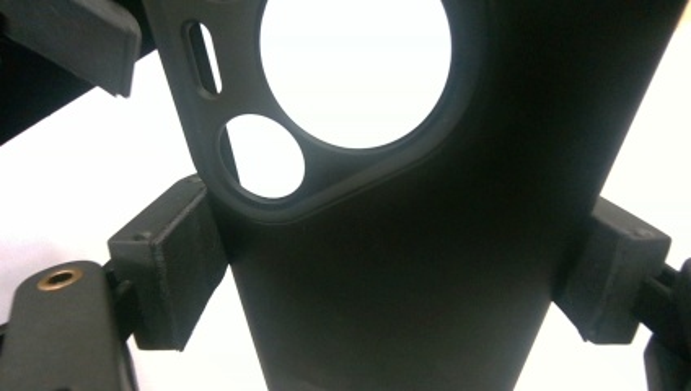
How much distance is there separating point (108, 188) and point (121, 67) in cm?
23.3

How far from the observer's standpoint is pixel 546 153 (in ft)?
0.20

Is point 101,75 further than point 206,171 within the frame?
Yes

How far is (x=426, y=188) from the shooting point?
68mm

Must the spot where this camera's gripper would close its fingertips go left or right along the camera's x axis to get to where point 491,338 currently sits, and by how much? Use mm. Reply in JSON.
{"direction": "right", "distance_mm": 26}

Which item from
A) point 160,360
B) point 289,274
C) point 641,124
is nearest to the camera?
point 289,274

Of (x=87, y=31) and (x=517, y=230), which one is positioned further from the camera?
(x=87, y=31)

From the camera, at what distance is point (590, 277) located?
7.2cm

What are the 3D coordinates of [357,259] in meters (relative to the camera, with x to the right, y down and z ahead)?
(0.003, 0.014, 0.079)

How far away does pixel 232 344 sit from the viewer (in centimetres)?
19.6

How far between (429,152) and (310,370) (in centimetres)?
7.0

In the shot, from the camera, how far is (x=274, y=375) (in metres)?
0.10

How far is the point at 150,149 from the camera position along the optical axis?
311 mm

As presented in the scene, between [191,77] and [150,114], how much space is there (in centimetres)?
31.9

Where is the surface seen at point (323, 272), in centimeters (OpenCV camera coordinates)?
(-0.5, 1.8, 8.2)

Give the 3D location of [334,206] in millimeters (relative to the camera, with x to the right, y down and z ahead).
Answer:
(-2, 2, 73)

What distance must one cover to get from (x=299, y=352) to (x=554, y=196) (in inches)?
2.89

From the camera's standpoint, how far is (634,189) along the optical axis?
20.0cm

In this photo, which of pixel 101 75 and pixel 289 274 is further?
pixel 101 75

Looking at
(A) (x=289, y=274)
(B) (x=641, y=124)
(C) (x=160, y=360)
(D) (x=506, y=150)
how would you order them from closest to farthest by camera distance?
(D) (x=506, y=150) < (A) (x=289, y=274) < (C) (x=160, y=360) < (B) (x=641, y=124)

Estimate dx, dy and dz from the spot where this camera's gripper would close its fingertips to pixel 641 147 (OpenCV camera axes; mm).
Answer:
(172, -36, 102)

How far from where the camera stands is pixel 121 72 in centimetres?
10.4

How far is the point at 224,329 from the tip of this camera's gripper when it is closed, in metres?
0.14

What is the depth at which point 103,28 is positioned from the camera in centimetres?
9.8

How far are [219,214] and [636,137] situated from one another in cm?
25.5

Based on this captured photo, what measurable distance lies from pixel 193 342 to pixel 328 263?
0.536 ft

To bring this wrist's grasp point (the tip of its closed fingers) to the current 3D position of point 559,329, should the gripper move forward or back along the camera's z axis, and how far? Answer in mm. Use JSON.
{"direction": "forward", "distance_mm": 55}
